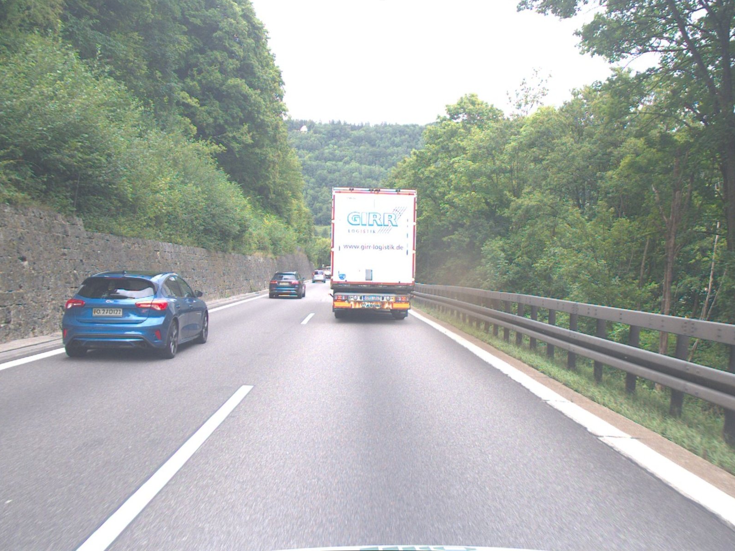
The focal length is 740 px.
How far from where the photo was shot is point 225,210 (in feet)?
120

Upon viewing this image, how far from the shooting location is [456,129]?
59.7 meters

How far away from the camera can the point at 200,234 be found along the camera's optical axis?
34786mm

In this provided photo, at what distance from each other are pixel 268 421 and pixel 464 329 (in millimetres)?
13850

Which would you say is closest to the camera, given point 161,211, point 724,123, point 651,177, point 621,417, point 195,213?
point 621,417

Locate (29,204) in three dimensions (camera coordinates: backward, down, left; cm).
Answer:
(-1625, -147, 736)

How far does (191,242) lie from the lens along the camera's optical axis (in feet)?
108

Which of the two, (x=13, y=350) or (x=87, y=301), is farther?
(x=13, y=350)

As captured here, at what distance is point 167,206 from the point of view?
29.1 m

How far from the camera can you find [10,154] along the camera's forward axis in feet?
51.2

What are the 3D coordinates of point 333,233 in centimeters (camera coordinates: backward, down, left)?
(-2174, -118, 99)

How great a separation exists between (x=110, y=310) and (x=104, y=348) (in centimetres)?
54

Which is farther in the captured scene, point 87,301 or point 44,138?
point 44,138

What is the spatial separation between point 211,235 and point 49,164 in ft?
65.8

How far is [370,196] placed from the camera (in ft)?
71.2

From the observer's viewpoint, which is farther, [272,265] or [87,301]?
[272,265]

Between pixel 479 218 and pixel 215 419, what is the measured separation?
47951 millimetres

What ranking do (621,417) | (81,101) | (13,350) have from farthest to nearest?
(81,101) → (13,350) → (621,417)

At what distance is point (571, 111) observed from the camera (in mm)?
44803

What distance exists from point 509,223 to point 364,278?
107 feet

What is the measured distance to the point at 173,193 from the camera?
100 feet

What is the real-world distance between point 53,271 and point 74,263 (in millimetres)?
1453

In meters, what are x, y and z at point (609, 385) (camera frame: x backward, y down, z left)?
(-10.56, 1.50, -3.47)
